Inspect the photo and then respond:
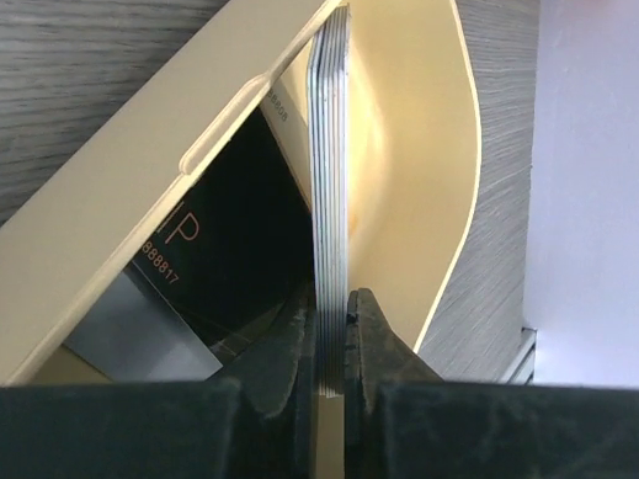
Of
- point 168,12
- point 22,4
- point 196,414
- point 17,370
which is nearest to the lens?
point 196,414

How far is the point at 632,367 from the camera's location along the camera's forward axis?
1.423 feet

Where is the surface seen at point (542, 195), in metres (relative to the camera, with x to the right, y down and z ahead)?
(0.184, -0.036, 0.431)

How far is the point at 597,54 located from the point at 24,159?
1.322 feet

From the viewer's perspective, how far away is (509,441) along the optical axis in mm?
31

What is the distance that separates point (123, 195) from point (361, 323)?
5.5cm

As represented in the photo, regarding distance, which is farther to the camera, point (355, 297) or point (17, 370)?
point (355, 297)

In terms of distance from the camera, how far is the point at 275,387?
0.265ft

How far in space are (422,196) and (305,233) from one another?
4.8 centimetres

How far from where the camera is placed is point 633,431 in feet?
0.103

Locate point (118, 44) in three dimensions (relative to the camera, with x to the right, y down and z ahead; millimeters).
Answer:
(-44, -43, 117)

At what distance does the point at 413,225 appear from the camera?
0.617ft

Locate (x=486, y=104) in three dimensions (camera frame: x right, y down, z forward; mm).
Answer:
(96, -77, 300)

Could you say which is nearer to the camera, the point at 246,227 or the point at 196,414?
the point at 196,414

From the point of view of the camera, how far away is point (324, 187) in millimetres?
100

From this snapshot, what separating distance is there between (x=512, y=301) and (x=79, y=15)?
1.184ft

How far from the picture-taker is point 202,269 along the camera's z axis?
0.139 meters

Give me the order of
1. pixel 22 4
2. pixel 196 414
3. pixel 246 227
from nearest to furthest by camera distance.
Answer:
pixel 196 414 < pixel 22 4 < pixel 246 227

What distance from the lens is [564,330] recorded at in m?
0.460

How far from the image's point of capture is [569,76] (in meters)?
0.397

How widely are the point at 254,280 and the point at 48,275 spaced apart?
0.076 metres

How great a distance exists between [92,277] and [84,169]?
33 mm
